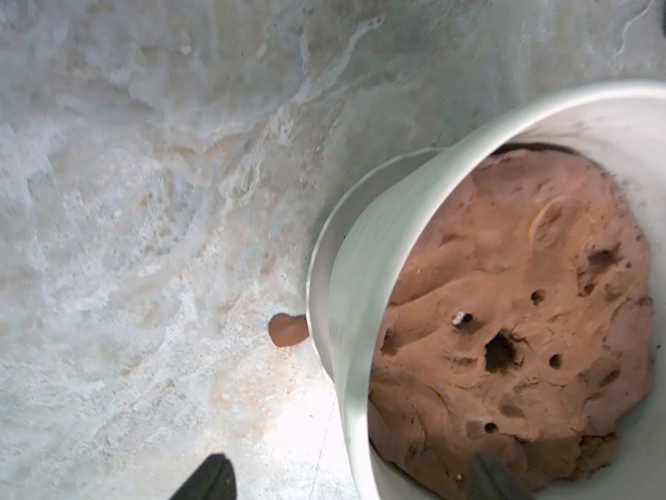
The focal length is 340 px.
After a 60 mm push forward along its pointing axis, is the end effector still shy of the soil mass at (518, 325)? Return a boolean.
true

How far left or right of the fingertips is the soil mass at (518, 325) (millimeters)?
right 87 mm

